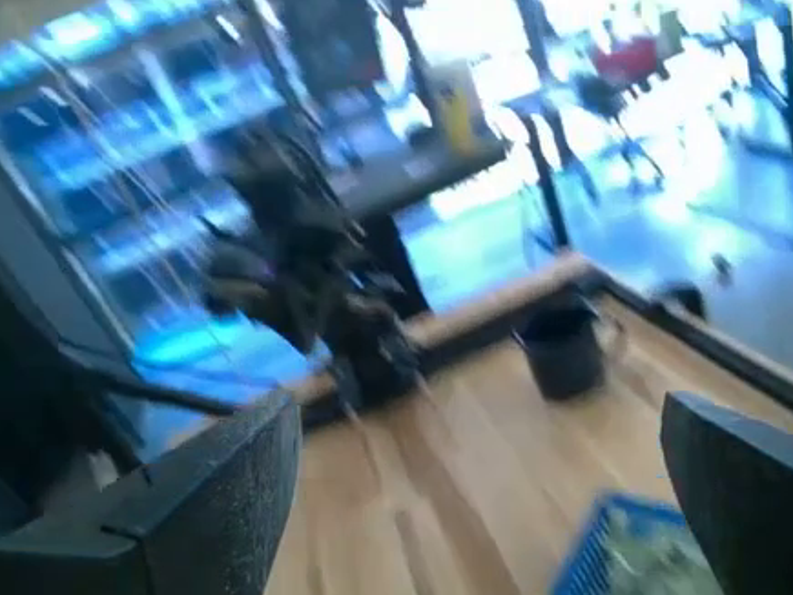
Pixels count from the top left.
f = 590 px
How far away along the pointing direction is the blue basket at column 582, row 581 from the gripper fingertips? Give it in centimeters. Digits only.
26.5
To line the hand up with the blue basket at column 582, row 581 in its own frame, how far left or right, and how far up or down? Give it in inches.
4.2 right, then 12.1 down
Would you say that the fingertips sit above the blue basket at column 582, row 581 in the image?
yes
